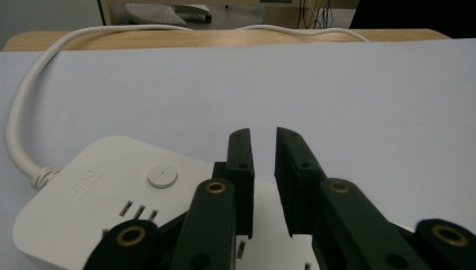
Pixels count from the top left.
The breadth of the round button is about 1.4 centimetres.
